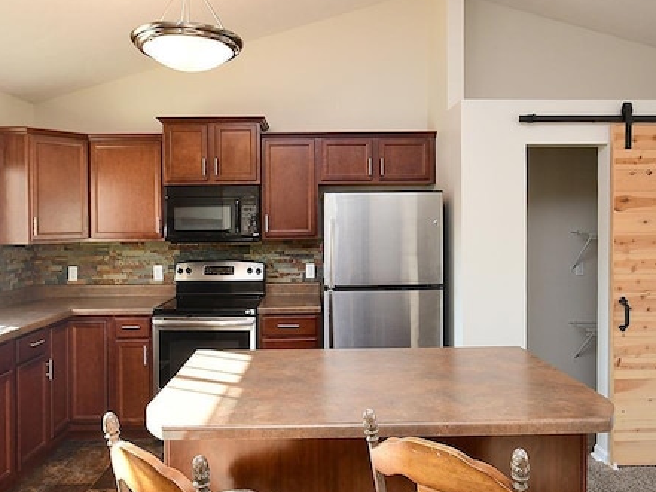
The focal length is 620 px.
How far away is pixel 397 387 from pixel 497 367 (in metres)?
0.48

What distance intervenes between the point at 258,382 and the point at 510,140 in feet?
7.95

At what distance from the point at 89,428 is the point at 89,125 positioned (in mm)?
2276

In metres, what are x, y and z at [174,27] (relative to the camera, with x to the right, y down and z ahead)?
(-0.53, -0.75, 2.18)

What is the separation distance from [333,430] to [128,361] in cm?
289

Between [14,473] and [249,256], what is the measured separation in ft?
7.14

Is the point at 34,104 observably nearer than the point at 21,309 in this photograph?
No

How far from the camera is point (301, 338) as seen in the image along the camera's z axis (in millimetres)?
4152

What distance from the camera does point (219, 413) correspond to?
1.73m

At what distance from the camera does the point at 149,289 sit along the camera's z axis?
4.81 metres

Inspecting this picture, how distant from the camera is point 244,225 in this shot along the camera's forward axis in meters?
4.45

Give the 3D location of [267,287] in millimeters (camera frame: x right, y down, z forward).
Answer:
(-469, 323, 4789)

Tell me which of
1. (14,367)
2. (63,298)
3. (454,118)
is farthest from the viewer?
(63,298)

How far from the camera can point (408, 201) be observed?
156 inches

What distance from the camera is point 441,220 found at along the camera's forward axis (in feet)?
13.0

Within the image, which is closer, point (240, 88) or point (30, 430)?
point (30, 430)

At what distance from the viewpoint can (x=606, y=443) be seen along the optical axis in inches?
146

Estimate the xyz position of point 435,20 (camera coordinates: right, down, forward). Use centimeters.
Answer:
(79, -166, 466)

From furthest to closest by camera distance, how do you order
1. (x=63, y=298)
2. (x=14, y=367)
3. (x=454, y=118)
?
(x=63, y=298) → (x=454, y=118) → (x=14, y=367)

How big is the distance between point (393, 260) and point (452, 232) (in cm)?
44

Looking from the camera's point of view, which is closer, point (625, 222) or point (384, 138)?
point (625, 222)

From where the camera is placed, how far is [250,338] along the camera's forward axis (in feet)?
13.5

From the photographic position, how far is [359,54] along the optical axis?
4922 millimetres
